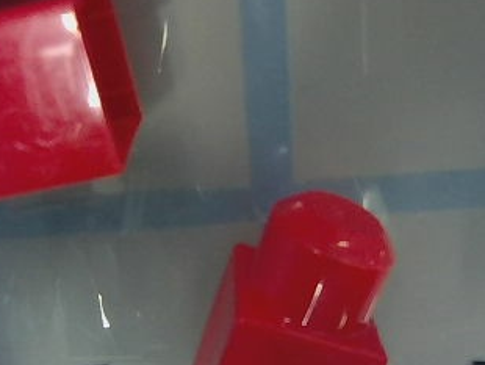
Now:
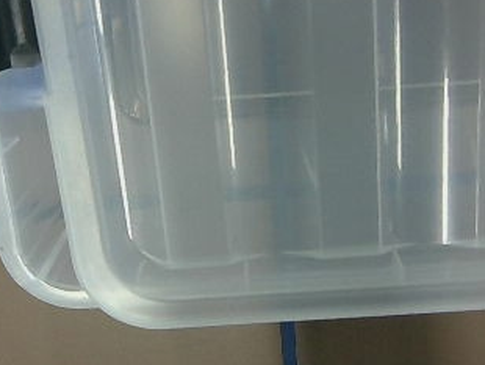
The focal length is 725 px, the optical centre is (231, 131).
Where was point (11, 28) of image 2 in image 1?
out of view
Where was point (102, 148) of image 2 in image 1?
out of view
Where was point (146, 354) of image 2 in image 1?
out of view
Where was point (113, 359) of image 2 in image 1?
out of view
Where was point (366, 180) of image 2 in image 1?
out of view
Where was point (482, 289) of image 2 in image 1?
out of view
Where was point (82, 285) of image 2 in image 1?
out of view
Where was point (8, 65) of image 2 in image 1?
out of view
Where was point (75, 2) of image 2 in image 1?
out of view
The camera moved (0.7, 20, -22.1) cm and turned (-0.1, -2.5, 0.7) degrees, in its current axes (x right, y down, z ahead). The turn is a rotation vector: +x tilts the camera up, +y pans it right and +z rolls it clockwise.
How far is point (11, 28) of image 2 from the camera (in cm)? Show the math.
In image 1: out of view, so can't triangulate
Depth by eye ≈ 26.0 cm
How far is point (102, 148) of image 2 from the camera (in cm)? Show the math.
In image 1: out of view, so can't triangulate
Depth by eye ≈ 27.7 cm
